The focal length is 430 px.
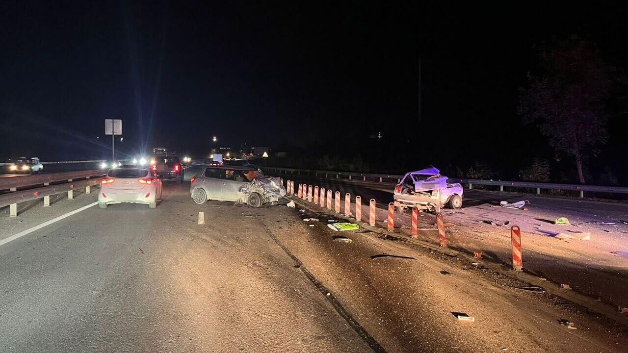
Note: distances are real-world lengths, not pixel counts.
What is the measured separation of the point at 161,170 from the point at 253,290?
26695 millimetres

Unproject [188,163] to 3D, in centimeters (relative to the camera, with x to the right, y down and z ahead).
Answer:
(-2271, -244, 7850)

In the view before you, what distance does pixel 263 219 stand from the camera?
13602mm

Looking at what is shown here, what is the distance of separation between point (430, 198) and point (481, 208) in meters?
3.27

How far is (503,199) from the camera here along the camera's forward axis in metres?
21.1

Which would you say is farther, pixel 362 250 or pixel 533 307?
pixel 362 250

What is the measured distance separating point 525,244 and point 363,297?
5993 millimetres

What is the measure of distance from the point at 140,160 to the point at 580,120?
4172cm

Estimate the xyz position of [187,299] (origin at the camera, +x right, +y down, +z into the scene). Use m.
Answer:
(-1.73, 1.67, 5.90)

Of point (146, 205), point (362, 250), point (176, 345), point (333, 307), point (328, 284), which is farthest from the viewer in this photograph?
point (146, 205)

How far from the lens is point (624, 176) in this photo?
26.5 meters

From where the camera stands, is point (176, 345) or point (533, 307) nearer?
point (176, 345)

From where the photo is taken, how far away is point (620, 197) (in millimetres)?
23156

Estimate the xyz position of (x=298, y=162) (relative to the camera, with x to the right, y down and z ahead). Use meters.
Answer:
(-2.26, -2.11, 63.25)

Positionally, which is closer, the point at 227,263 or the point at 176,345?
the point at 176,345

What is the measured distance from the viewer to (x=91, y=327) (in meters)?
4.94

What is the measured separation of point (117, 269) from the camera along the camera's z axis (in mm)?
7363

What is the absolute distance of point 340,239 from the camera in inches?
413

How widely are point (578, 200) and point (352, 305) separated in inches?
764

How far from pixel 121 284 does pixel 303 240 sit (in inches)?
181

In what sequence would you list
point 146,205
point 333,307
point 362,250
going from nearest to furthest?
point 333,307
point 362,250
point 146,205

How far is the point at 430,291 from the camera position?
6477mm

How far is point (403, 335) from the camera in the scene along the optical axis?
4.83 meters
